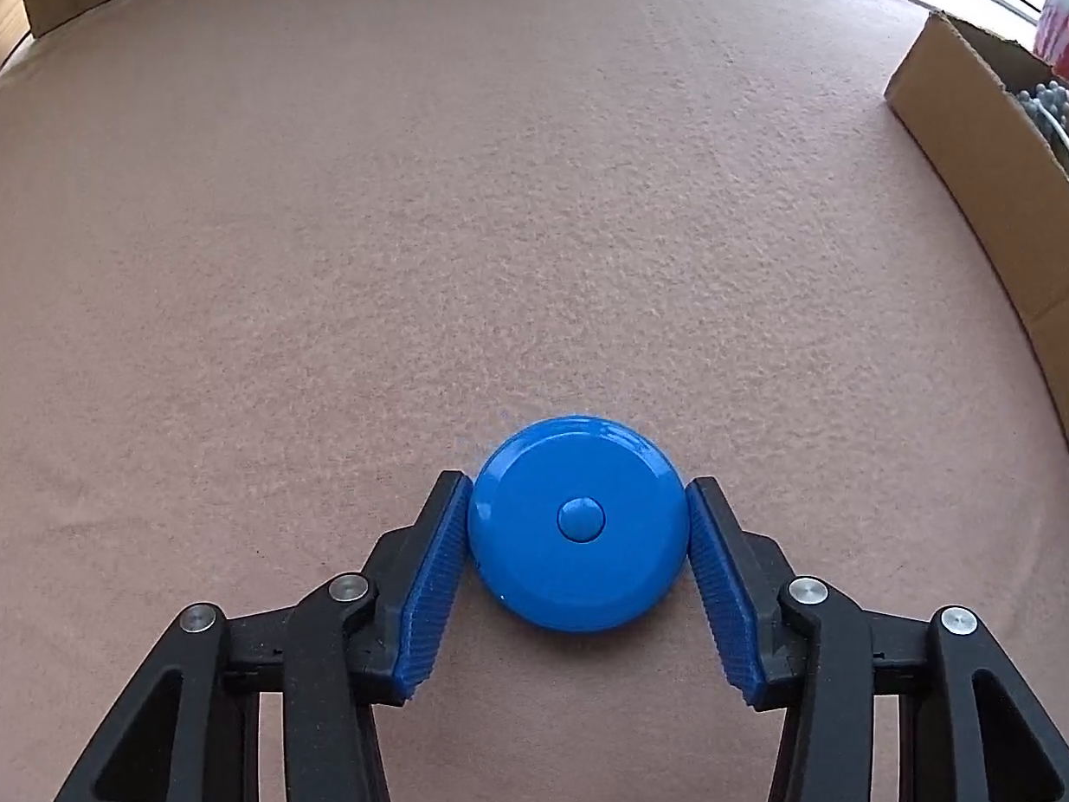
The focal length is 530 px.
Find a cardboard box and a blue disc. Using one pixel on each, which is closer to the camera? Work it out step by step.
Cardboard box: pixel (948, 92), depth ≈ 19.1 cm
Blue disc: pixel (577, 510), depth ≈ 10.6 cm
Depths: 10.6 < 19.1
Closer to the camera: blue disc
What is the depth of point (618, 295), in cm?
15.5
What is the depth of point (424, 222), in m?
0.157
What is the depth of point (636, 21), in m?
0.228
